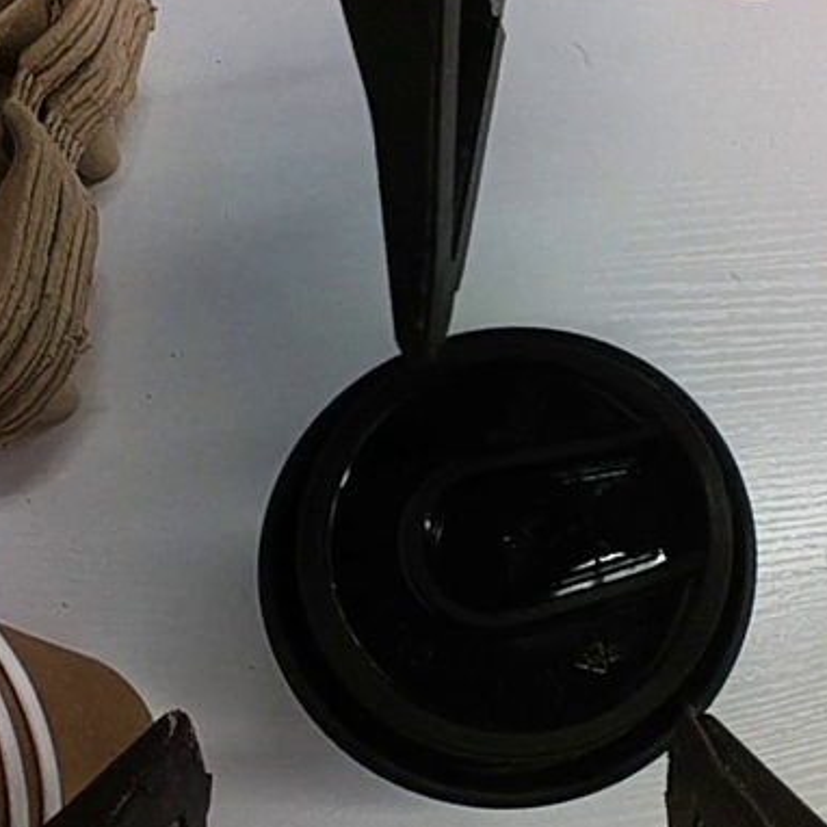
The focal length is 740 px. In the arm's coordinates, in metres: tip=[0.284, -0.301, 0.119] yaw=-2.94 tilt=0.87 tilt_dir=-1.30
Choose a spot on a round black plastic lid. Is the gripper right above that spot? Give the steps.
Round black plastic lid: at (509, 566)
Spot straight below the gripper: (445, 755)
Error right in the picture ≈ 0.010 m
Error up in the picture ≈ 0.030 m
Picture right, in the arm's axes = (cos(yaw), sin(yaw)) = (cos(-2.94), sin(-2.94)) = (-0.980, -0.200)
Picture up, in the arm's axes = (-sin(yaw), cos(yaw)) = (0.200, -0.980)
Move = error right * picture right + error up * picture up = 0.010 * (-0.980, -0.200) + 0.030 * (0.200, -0.980) = (-0.004, -0.031) m
Target = tip + move = (0.284, -0.301) + (-0.004, -0.031) = (0.280, -0.332) m
Length of the move = sqrt((-0.004)^2 + (-0.031)^2) = 0.031 m
Lined up (within 0.02 m)? 0.031 >= 0.02, so no
